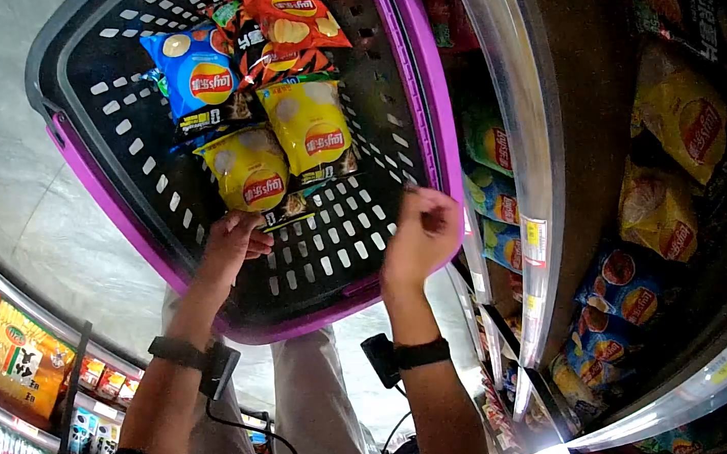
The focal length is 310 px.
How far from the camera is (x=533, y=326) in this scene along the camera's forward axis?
54.9 centimetres

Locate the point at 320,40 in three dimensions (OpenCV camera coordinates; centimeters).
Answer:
(-5.0, -26.5, 38.4)

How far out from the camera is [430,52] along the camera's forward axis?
31.2 centimetres

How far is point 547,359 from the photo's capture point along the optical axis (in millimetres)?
691

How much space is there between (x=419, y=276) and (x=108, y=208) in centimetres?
36.8

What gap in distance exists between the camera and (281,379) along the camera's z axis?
51.6 cm

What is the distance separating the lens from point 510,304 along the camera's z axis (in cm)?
86.9

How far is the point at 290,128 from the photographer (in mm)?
533

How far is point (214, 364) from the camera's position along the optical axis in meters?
0.305

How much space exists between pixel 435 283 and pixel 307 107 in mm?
1031

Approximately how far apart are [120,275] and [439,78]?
43.26 inches

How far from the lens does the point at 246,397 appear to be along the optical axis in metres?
1.436

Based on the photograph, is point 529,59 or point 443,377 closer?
point 529,59

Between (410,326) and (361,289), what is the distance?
7.54 inches

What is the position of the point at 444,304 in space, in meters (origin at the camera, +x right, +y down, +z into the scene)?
(0.416, 0.385, 1.524)

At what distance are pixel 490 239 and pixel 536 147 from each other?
14.90 inches

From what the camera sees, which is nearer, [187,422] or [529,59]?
[529,59]

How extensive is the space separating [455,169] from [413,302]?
0.190 metres

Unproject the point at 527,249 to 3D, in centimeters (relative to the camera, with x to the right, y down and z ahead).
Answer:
(23.1, 2.6, 39.6)

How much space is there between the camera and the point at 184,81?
14.70 inches
